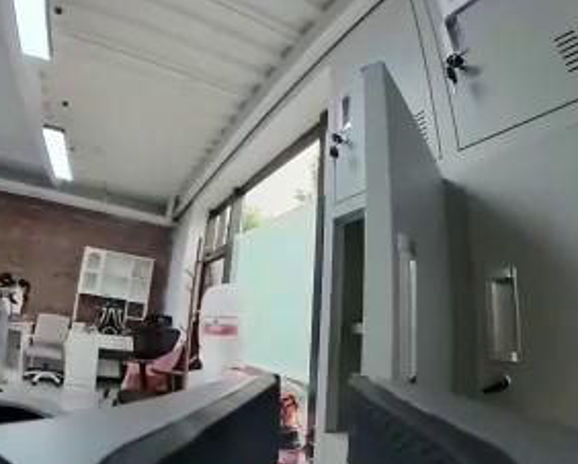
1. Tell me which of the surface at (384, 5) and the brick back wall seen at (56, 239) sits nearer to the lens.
The surface at (384, 5).
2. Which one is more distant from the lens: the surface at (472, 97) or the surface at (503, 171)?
The surface at (472, 97).
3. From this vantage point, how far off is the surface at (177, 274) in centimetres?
411.9 cm.
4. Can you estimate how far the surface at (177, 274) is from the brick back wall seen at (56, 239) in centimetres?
190.2 cm.
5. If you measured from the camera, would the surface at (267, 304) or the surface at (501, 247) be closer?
The surface at (501, 247).
